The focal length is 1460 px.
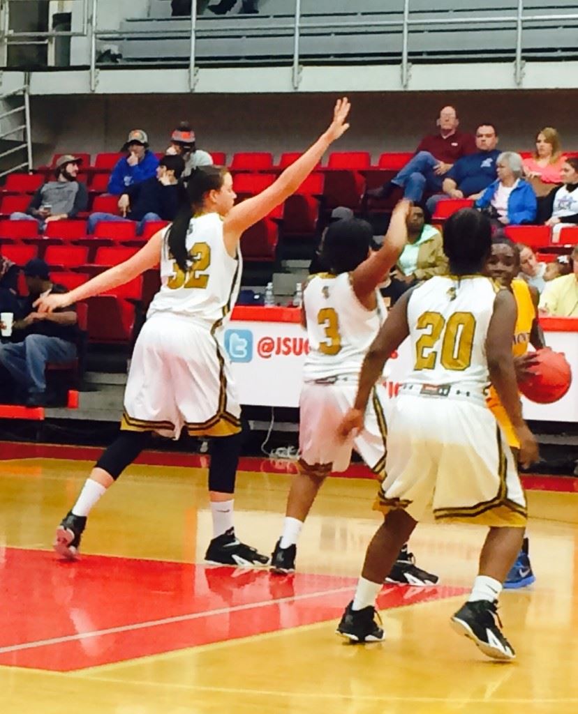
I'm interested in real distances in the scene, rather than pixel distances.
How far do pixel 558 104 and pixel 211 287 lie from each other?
10446mm

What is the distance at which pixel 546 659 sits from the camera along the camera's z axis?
5.08 meters

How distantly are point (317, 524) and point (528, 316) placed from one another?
2.75 meters

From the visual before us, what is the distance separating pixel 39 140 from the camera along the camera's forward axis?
62.9ft

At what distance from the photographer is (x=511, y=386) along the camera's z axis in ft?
16.5

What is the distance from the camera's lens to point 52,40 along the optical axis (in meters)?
18.9

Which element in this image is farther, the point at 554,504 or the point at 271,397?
the point at 271,397

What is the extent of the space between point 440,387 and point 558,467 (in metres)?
6.79

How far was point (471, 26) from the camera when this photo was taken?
16.4 metres

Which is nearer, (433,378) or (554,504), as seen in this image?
(433,378)

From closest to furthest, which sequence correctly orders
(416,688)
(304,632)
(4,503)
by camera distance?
(416,688)
(304,632)
(4,503)

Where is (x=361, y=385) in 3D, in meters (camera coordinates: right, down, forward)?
(0.26, 0.11, 5.30)

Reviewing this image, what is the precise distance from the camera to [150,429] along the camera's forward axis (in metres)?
7.02

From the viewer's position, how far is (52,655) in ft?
16.1

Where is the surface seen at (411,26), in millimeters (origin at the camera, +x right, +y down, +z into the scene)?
(1391, -3753, 16609)

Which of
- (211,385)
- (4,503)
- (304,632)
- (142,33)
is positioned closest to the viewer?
(304,632)

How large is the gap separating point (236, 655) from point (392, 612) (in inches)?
43.4

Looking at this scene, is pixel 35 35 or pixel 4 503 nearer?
pixel 4 503

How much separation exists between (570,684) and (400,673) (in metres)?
0.55

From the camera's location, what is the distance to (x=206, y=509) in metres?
9.00

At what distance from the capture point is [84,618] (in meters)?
5.61

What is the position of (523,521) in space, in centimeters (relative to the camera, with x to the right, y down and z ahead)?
(82, 58, 513)

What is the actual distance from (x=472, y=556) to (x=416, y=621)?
1.82 metres
